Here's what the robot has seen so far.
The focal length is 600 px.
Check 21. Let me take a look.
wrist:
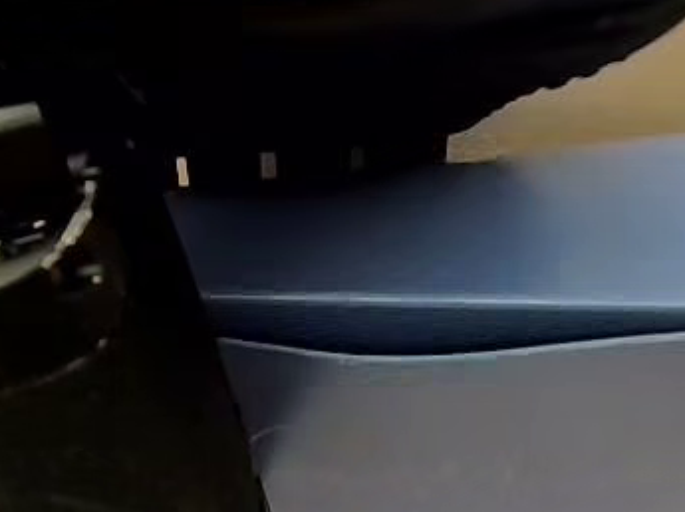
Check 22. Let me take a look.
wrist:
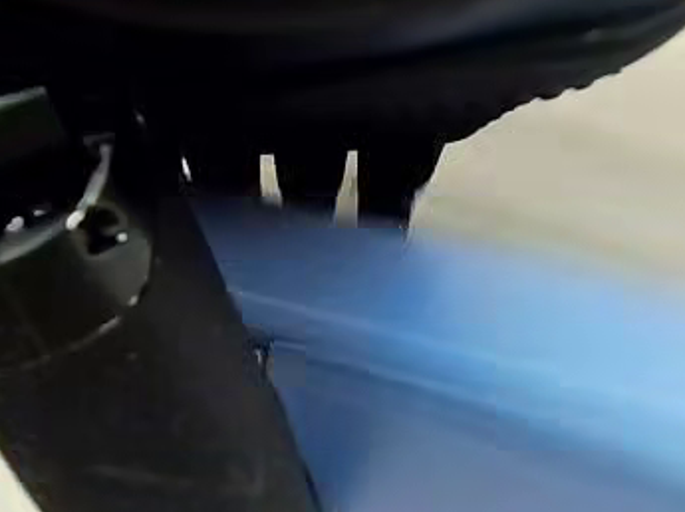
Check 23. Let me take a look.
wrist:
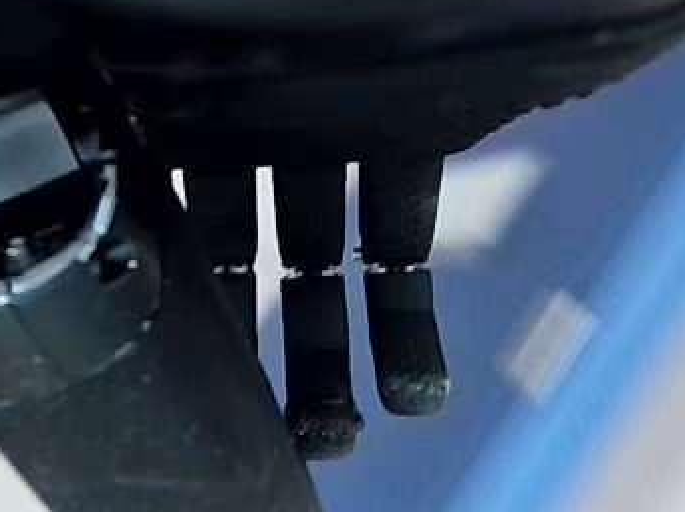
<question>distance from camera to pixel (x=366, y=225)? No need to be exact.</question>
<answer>Maybe 15 cm.</answer>
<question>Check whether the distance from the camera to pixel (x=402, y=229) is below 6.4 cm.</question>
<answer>Nope.</answer>
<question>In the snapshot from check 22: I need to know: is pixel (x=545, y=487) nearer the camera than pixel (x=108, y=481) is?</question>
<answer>Nope.</answer>
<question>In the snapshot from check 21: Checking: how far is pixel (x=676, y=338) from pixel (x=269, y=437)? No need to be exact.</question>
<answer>Roughly 6 cm.</answer>
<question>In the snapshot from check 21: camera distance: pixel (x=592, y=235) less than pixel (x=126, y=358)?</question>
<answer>Nope.</answer>
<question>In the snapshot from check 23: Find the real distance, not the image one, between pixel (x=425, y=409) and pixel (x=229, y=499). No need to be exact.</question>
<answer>7 cm</answer>
